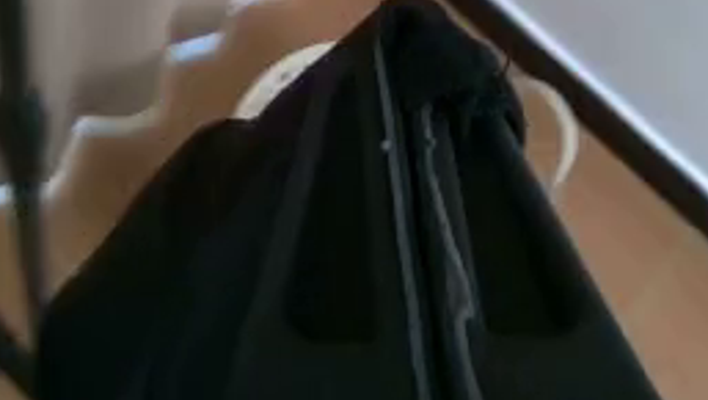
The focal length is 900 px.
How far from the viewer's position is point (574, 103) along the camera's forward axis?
1613mm

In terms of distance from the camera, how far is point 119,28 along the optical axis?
1.17 m

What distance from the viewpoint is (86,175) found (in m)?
1.38

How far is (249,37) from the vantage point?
155.0 centimetres

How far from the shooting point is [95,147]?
55.20 inches

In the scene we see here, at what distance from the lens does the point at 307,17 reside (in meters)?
1.59

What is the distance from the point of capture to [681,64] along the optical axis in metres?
1.42

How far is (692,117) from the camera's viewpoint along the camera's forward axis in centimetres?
147.0

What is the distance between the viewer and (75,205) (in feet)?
4.45

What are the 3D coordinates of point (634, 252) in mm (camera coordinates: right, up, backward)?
(485, -86, -1589)
